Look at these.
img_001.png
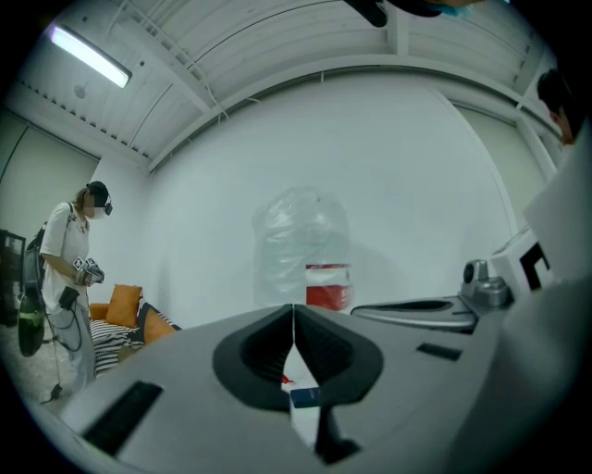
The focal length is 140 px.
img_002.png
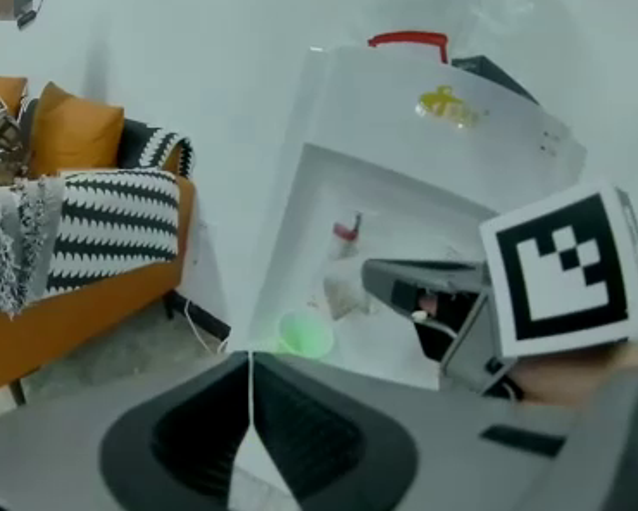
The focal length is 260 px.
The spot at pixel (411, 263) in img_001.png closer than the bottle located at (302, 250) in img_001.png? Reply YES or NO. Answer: NO
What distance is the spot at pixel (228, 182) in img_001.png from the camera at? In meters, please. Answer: 0.866 m
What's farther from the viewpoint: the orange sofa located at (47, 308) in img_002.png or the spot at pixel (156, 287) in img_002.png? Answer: the spot at pixel (156, 287) in img_002.png
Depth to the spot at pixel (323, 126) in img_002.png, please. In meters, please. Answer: 0.234 m
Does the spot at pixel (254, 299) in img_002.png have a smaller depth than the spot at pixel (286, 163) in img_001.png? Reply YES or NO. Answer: YES
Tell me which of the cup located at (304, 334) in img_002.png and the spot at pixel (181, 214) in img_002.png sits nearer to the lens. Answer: the cup located at (304, 334) in img_002.png
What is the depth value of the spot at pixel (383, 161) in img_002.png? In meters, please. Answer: 0.233 m
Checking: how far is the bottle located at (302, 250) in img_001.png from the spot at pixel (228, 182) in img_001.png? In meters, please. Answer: 0.851 m
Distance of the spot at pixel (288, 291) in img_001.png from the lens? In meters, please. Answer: 0.268 m
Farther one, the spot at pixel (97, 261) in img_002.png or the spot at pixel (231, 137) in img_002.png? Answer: the spot at pixel (231, 137) in img_002.png
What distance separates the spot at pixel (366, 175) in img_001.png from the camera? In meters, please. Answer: 0.568 m
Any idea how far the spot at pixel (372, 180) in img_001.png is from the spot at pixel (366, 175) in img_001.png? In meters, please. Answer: 0.038 m
